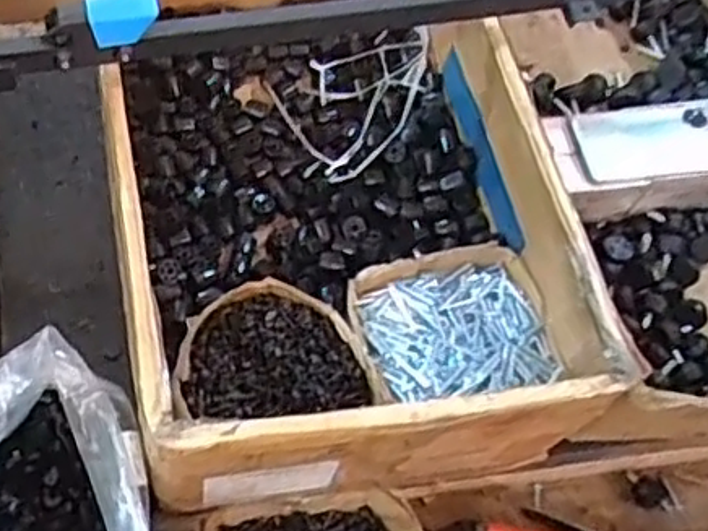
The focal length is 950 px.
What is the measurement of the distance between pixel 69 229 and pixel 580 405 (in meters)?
0.489

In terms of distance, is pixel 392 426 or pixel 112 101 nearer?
pixel 392 426

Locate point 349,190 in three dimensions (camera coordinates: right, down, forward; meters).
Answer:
(-0.005, -0.072, 0.913)

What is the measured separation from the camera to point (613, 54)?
112.1cm

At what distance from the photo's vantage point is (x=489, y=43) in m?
0.850

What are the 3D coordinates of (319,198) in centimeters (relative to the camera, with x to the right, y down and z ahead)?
(-3.4, -6.4, 91.4)

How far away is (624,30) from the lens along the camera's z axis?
114.6 centimetres

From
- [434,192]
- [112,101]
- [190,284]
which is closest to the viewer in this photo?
[112,101]

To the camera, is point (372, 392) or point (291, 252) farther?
point (291, 252)

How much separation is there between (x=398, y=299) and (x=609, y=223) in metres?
0.281

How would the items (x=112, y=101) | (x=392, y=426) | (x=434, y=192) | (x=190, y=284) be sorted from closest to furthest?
(x=392, y=426)
(x=112, y=101)
(x=190, y=284)
(x=434, y=192)

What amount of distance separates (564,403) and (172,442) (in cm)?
27.8

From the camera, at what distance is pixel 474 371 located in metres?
0.798

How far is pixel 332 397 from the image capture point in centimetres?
76.8

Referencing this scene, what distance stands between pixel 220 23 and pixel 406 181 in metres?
0.251

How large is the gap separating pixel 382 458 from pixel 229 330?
0.519ft

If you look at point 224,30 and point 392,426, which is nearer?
point 392,426

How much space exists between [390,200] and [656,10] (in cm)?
43.8

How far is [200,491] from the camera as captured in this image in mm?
712

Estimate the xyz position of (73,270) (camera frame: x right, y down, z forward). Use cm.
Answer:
(-26.5, 0.5, 87.5)

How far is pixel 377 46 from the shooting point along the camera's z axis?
984 mm

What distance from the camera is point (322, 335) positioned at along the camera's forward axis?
2.586 feet

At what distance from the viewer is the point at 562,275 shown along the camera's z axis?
2.557ft
